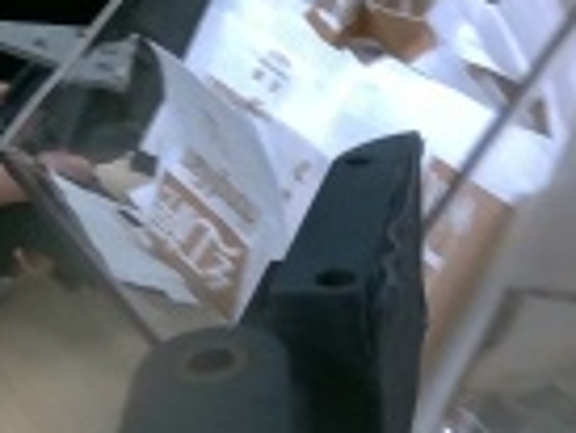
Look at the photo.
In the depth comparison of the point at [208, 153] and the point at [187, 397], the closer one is the point at [187, 397].
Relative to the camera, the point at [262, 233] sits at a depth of 0.187 m.
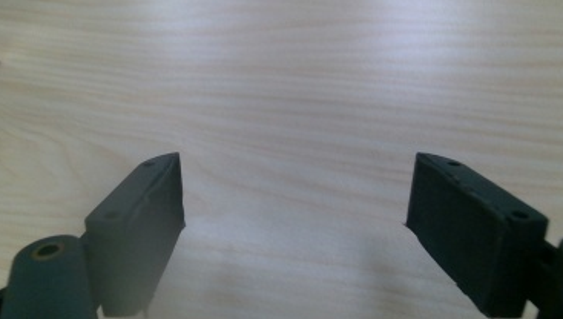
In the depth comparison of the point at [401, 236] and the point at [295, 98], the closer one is the point at [401, 236].
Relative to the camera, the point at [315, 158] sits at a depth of 0.149 m.
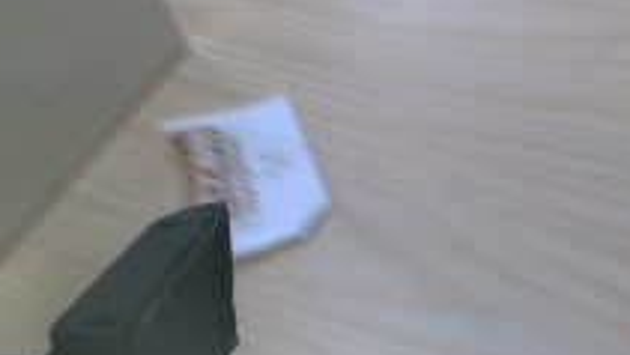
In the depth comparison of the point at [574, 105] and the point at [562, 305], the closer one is the point at [562, 305].
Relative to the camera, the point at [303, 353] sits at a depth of 0.190 m.
